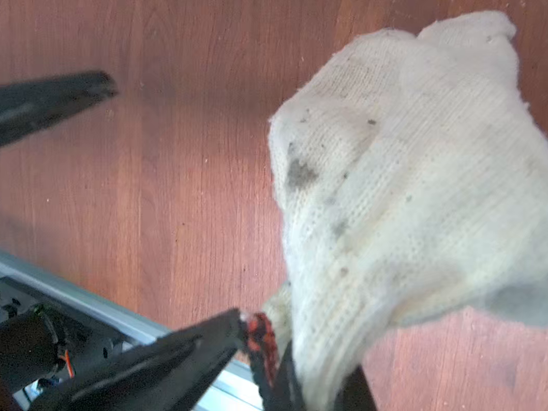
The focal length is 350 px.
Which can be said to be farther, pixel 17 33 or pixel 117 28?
pixel 17 33

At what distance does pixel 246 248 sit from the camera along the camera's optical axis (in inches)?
10.77

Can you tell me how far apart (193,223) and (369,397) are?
242mm

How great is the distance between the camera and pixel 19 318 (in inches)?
16.34

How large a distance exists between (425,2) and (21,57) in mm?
403

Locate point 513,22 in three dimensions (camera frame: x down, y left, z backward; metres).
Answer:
(-0.088, -0.123, -0.155)

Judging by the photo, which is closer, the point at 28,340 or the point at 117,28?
the point at 117,28

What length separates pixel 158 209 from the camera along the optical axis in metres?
0.318

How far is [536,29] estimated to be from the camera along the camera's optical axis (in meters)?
0.151

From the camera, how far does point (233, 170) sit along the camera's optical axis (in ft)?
0.875

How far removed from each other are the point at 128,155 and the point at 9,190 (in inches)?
7.91

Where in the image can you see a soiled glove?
[408, 191]

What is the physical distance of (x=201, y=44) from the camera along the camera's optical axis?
262 millimetres

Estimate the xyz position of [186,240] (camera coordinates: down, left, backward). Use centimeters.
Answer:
(2.5, 7.0, -30.6)

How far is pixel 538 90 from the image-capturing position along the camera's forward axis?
0.511 feet

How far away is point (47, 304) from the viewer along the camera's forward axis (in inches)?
16.30

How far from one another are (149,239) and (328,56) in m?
0.217

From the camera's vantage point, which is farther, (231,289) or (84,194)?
(84,194)
